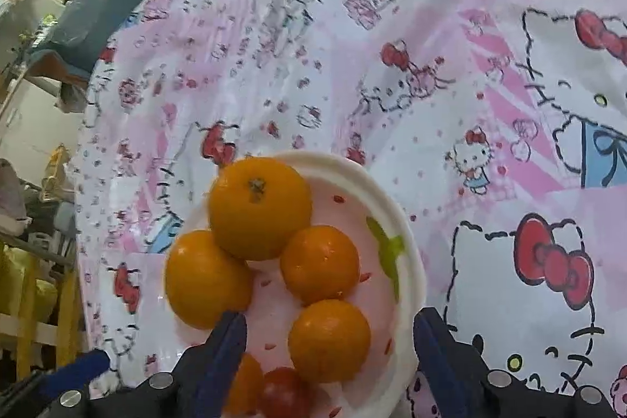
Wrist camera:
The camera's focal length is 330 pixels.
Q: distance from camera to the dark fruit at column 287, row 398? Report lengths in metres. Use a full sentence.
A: The dark fruit at column 287, row 398 lies at roughly 0.156 m from the camera.
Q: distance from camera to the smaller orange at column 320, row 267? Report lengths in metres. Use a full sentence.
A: The smaller orange at column 320, row 267 lies at roughly 0.164 m from the camera.
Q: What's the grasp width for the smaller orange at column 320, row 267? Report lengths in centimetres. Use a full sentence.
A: A gripper closing on the smaller orange at column 320, row 267 needs an opening of about 4.1 cm.
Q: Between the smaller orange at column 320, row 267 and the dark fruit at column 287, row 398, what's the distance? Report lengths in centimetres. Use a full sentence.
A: The distance of the smaller orange at column 320, row 267 from the dark fruit at column 287, row 398 is about 7.1 cm.
